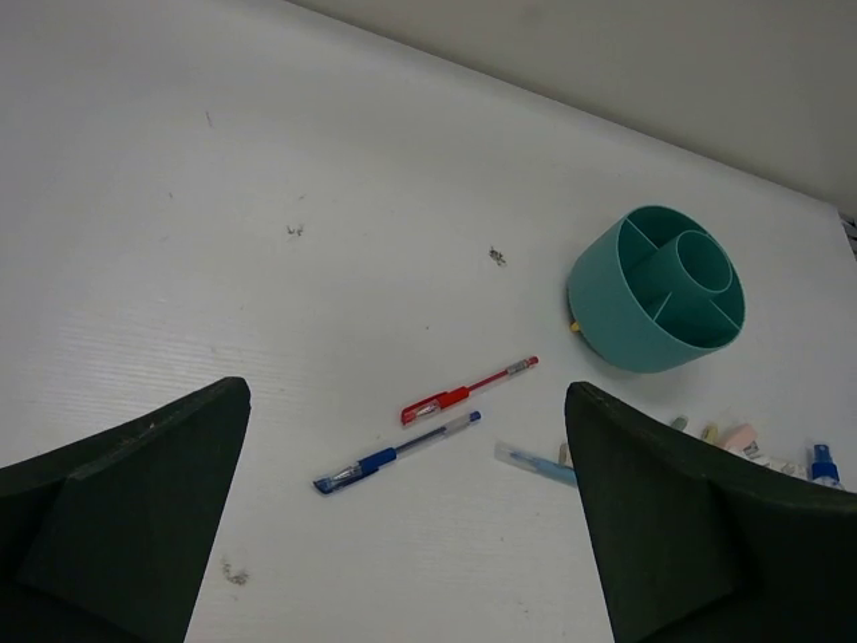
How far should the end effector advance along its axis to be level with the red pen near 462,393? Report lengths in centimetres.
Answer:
15.9 centimetres
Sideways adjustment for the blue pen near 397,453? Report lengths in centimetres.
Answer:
left: 1.5 centimetres
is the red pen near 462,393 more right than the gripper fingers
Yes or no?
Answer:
yes
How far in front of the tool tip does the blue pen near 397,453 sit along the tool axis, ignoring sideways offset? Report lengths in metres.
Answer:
0.102 metres
